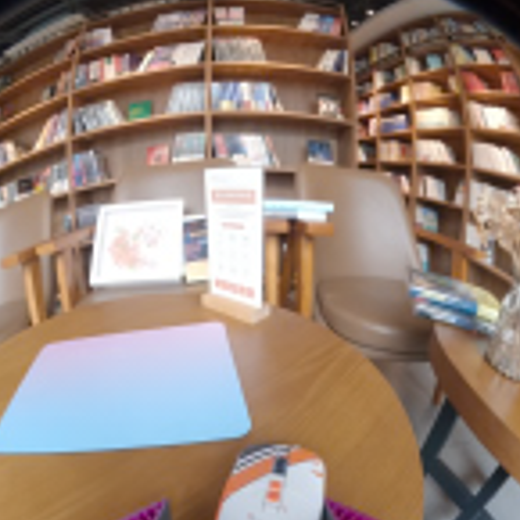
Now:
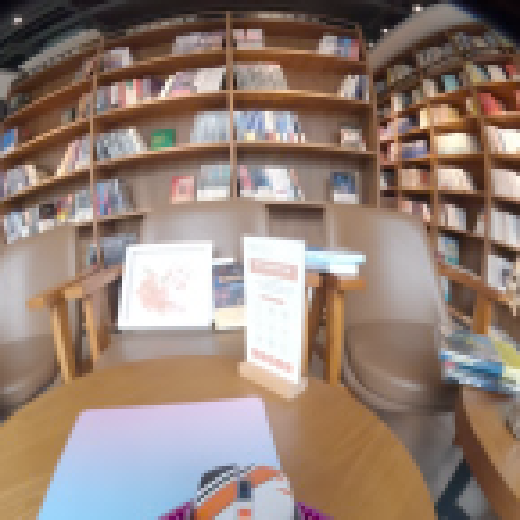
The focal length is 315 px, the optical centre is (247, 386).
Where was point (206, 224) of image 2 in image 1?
[177, 182]
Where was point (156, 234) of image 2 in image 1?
[127, 194]
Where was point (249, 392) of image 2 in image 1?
[210, 318]
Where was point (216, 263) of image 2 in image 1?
[187, 219]
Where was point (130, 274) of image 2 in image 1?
[102, 233]
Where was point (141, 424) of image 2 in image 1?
[101, 350]
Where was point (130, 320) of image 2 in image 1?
[102, 277]
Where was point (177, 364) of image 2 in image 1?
[141, 300]
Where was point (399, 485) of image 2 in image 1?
[368, 399]
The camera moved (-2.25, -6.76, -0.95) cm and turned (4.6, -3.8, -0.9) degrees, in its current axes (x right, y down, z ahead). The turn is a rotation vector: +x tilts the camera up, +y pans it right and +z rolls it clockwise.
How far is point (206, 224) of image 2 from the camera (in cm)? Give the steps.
In image 1: (177, 182)
Lens distortion: too large to triangulate
Estimated depth ≈ 96.1 cm
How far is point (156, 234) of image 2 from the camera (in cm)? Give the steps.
In image 1: (127, 194)
Lens distortion: too large to triangulate
Estimated depth ≈ 95.3 cm
